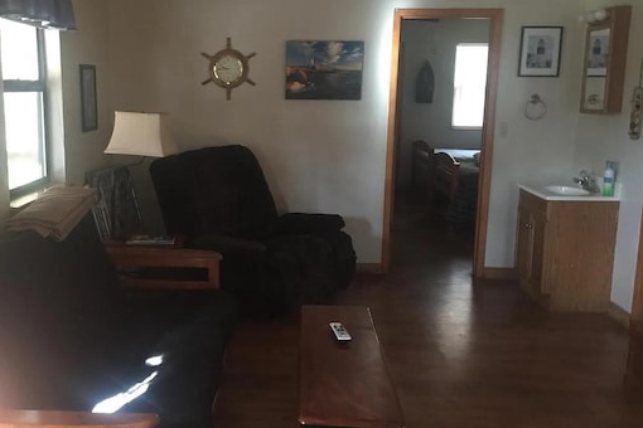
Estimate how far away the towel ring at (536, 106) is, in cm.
491.8
